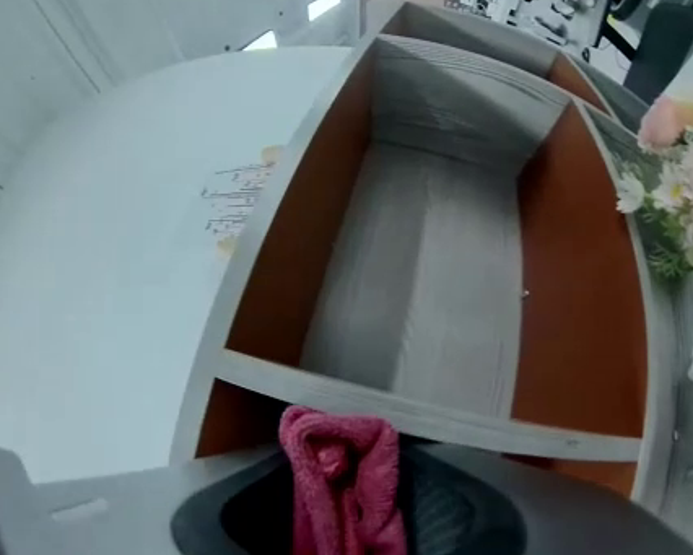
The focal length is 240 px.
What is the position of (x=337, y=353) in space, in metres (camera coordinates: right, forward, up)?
(-0.008, 0.214, -0.069)

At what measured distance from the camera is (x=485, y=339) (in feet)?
0.701

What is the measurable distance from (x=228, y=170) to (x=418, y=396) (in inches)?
11.45

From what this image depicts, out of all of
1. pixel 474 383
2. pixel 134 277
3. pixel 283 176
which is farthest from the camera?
pixel 134 277

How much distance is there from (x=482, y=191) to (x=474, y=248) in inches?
3.55

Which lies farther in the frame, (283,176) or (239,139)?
(239,139)

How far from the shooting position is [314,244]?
186 millimetres

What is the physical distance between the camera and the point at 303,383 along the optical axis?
0.084 meters

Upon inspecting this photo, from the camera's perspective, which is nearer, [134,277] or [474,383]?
[474,383]

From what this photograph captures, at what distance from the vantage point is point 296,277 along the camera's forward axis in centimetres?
16.1

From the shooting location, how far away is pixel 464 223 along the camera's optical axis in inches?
10.44

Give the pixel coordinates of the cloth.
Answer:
[344, 524]

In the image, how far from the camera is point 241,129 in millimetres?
358

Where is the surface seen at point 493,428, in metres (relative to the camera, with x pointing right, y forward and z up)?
(0.057, 0.075, -0.057)

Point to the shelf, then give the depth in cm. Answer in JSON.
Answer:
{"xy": [436, 275], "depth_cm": 24.1}

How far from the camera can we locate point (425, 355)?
8.28 inches

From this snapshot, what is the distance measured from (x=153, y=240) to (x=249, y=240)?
10.99 inches

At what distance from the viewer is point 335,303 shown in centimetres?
23.3
